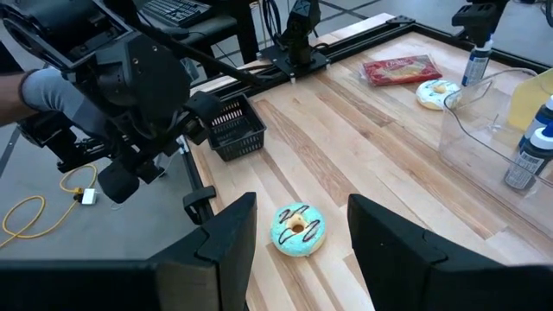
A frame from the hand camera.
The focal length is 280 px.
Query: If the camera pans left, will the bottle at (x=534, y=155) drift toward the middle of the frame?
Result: no
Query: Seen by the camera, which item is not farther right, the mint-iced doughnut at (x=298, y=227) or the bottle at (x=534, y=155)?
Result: the mint-iced doughnut
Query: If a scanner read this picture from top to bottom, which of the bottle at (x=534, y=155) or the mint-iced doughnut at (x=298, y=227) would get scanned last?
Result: the mint-iced doughnut
